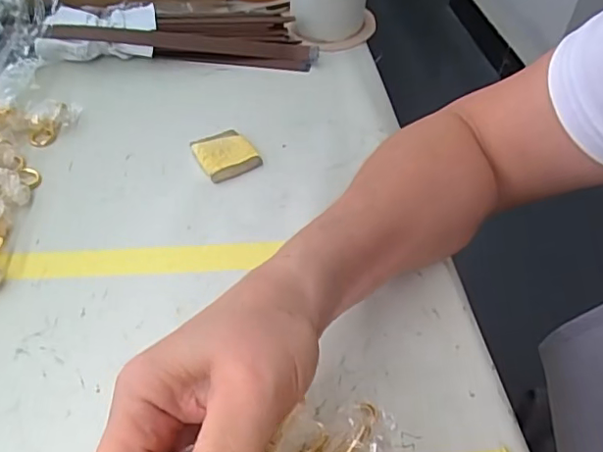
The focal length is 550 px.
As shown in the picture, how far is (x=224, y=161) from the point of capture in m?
0.44

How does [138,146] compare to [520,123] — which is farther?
[138,146]

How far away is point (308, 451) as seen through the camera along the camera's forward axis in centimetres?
27.6

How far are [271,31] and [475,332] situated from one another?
375 millimetres

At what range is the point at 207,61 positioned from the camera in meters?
0.56

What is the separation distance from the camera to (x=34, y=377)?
0.31 meters

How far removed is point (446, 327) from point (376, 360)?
0.05 m

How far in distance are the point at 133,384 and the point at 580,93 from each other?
0.27 m

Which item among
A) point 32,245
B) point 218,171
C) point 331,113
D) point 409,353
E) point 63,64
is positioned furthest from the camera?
point 63,64

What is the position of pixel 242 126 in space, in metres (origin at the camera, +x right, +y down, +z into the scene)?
(-0.052, -0.087, 0.476)

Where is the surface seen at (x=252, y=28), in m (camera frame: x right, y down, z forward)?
(-0.053, -0.209, 0.575)

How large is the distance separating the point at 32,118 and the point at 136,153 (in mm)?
103

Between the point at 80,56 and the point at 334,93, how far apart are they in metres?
0.27

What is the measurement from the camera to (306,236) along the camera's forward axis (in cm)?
27.5

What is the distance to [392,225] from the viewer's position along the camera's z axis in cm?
30.7

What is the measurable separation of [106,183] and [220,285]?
150 millimetres

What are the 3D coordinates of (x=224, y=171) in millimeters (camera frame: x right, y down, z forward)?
(-63, -44, 435)

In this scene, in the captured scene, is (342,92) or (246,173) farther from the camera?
(342,92)

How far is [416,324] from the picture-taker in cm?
34.6

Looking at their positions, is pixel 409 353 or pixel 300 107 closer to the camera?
pixel 409 353

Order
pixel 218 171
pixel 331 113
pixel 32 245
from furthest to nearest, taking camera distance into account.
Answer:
pixel 331 113 > pixel 218 171 > pixel 32 245

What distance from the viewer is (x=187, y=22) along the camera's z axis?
0.56m

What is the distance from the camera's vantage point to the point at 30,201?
1.350 ft
